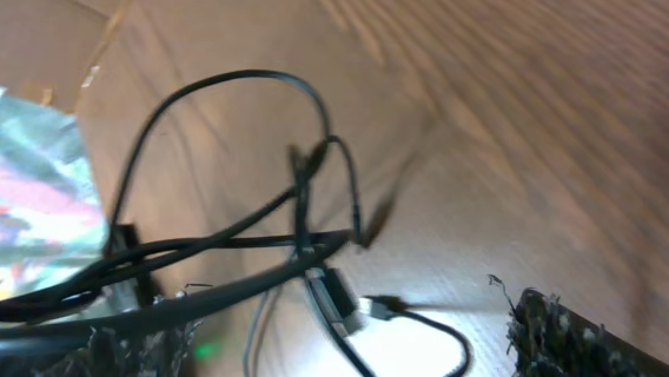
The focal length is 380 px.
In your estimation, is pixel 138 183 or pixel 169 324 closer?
pixel 169 324

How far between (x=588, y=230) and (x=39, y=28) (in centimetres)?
80.9

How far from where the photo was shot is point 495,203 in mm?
260

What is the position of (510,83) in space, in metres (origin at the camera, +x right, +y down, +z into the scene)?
(0.124, -0.074, 0.268)

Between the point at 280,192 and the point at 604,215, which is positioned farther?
the point at 280,192

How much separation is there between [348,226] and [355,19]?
194 millimetres

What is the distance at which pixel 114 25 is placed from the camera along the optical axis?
0.678 m

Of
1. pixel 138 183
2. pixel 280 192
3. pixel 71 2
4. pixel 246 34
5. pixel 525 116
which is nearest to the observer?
pixel 525 116

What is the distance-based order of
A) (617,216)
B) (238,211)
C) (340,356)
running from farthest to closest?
(238,211), (340,356), (617,216)

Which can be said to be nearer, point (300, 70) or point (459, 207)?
point (459, 207)

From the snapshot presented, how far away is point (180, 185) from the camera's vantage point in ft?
1.593

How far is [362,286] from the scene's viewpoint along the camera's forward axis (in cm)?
31.1

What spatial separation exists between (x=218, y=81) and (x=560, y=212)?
0.398 m

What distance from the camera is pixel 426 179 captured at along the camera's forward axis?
292 millimetres

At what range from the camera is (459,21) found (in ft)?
0.976

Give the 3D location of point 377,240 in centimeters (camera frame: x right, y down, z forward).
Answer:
(3.5, 4.3, 30.9)

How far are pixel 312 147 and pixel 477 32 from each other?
170mm

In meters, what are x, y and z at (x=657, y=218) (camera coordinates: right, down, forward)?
(0.180, 0.017, 0.209)

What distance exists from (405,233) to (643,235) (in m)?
0.146

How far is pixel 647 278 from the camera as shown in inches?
8.15

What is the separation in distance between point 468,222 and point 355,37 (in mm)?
201

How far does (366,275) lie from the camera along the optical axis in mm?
309

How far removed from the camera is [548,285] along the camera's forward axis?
0.768 ft
